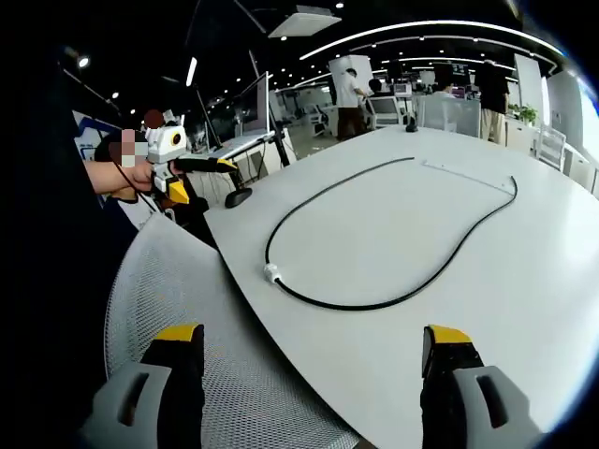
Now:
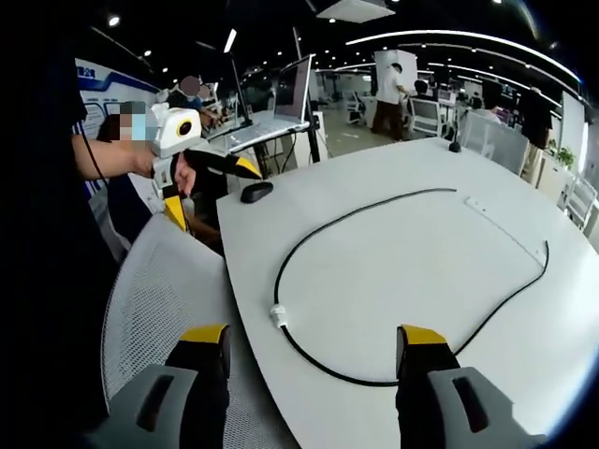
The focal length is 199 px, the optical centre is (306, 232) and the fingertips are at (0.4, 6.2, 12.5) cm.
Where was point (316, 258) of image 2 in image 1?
[299, 228]
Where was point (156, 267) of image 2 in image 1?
[154, 259]
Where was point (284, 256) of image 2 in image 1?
[271, 232]
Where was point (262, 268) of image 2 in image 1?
[252, 245]
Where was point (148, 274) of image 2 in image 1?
[147, 266]
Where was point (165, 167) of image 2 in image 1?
[163, 170]
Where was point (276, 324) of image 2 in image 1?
[270, 279]
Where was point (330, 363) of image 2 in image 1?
[327, 298]
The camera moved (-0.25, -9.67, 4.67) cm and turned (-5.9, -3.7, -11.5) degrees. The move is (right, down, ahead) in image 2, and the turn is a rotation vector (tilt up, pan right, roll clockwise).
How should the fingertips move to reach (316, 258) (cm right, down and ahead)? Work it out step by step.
Match in image 1: (299, 228)
Lens distortion: small
With the camera's turn undone = (299, 228) rotated by (5.9, 3.7, 11.5) degrees = (315, 207)
Disparity in y = 207 - 258 = -51 px
Pixels from centre = 207 - 232 = -25 px
Depth = (focal length · move down - pixels from centre · move ahead) / disparity = (199 · (-9.67) - (-25) · 4.67) / (-51) = (-1924.33 - (-116.75)) / (-51) = -1807.58 / (-51) = 35.4 cm
Right of the camera = (x - centre x) · depth / focal length = (316 - 306) · 35.4 / 199 = 1.8 cm
Down from the camera = (y - centre y) · depth / focal length = (258 - 232) · 35.4 / 199 = 4.6 cm
From the fingertips = (right, down, depth) - fingertips = (1.8, 4.6, 35.4) - (0.4, 6.2, 12.5) = (1.4, -1.6, 22.9) cm
Between the fingers? no
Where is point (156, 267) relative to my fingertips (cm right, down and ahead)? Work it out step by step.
Match in image 1: (154, 259)
Lens distortion: too large to triangulate
Estimated depth ≈ 22.0 cm
Right of the camera ≈ -21.3 cm
Down from the camera ≈ 5.0 cm
From the fingertips = (right, down, depth) - fingertips = (-21.3, 5.0, 22.0) - (0.4, 6.2, 12.5) = (-21.7, -1.2, 9.5) cm
Between the fingers? no
